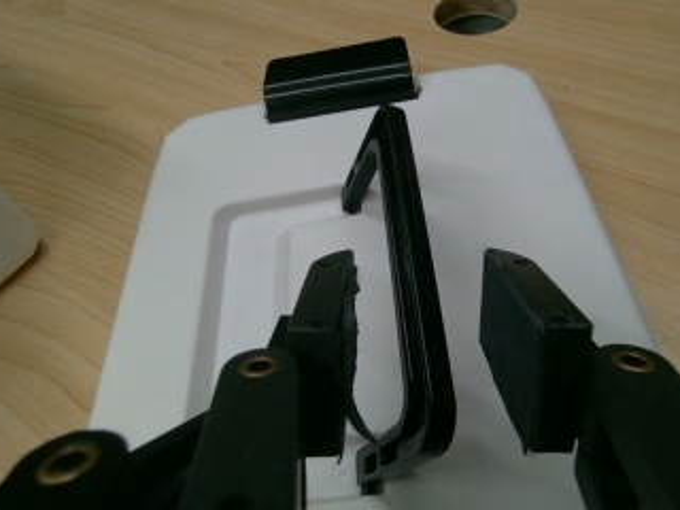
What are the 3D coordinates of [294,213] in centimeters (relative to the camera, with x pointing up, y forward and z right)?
(1.8, 20.6, -1.9)

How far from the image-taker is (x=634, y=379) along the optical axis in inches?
2.41

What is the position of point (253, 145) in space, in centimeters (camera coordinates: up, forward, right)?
(5.2, 22.6, -4.0)

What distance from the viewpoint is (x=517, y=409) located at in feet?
0.255

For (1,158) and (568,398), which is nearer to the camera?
(568,398)

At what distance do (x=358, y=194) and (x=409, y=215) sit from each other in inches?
3.34

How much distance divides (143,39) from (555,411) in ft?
1.161

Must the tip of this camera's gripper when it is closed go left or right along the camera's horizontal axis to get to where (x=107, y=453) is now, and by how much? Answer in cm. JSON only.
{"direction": "left", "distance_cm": 4.7}

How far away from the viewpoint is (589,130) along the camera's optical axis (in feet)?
0.667

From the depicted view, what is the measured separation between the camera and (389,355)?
0.157 m

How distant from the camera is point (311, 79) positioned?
0.220 m

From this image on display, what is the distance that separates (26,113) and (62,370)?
0.192 metres

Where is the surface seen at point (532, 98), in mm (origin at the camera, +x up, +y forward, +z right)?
(72, 205, 89)

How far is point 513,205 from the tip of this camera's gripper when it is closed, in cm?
8.7

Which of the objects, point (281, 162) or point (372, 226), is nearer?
point (372, 226)

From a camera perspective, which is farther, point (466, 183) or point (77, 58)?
point (77, 58)

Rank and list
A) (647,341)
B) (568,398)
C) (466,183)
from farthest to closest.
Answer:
(466,183), (647,341), (568,398)

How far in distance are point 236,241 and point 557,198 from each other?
134mm

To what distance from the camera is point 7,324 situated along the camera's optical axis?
21.5cm

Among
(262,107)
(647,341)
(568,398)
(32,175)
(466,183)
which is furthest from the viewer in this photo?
(32,175)

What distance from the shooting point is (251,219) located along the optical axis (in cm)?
20.9

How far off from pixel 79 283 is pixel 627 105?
267mm

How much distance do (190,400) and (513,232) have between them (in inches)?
5.12

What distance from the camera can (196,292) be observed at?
0.186 metres

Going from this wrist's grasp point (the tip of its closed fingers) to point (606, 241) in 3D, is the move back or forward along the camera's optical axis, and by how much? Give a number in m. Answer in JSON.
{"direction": "forward", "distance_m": 0.049}

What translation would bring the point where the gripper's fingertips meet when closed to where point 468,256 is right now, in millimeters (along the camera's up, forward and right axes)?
(6, 60, 30)

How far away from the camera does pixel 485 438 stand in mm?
125
